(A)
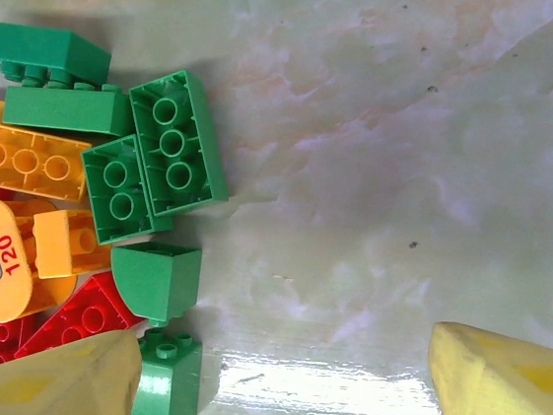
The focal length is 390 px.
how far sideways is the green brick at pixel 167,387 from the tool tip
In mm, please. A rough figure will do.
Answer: Left by 49 millimeters.
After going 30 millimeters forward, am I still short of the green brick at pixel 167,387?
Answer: Yes.
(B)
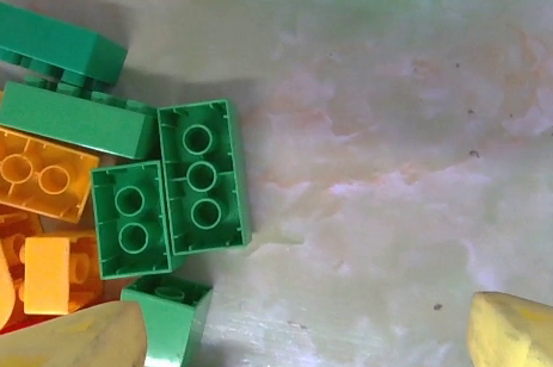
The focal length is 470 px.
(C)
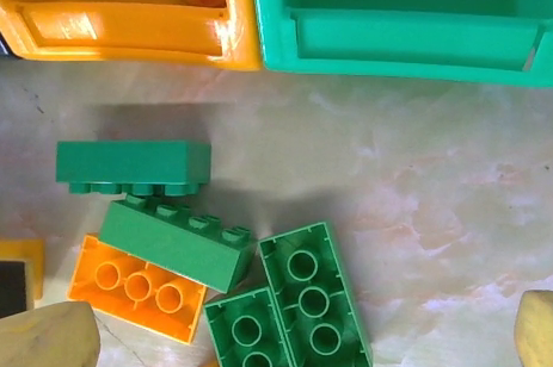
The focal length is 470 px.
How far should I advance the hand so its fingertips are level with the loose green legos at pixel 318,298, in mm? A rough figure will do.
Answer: Around 85 millimeters.
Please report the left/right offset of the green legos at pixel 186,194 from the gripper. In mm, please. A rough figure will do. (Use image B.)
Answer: Left by 50 millimeters.
